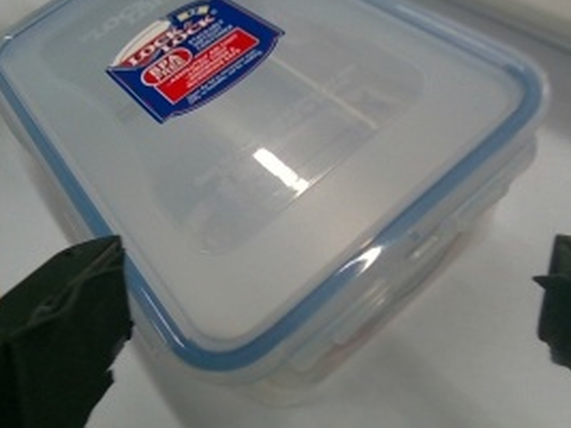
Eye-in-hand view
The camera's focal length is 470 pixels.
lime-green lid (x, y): No lime-green lid visible
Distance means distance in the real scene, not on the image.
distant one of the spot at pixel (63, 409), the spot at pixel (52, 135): The spot at pixel (52, 135)
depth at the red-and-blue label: 6.4 inches
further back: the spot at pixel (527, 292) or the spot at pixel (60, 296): The spot at pixel (527, 292)
